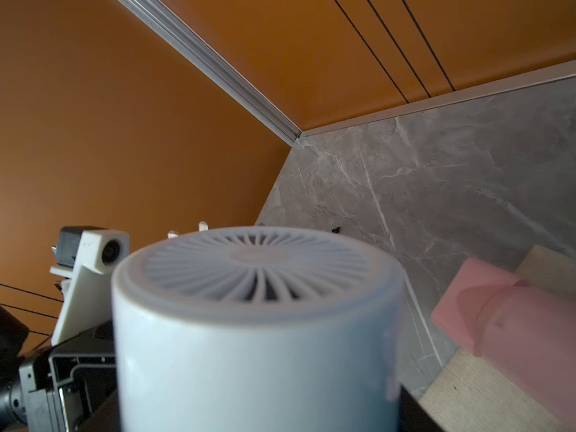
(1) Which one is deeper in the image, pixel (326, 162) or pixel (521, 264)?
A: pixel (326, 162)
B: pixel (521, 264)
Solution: A
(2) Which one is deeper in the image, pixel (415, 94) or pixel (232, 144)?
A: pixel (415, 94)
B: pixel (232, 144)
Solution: B
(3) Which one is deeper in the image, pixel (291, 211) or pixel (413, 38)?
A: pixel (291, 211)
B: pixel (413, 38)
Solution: A
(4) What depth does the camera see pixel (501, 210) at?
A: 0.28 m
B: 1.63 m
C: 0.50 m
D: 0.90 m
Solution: A
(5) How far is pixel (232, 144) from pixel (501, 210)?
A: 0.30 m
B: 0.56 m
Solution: B
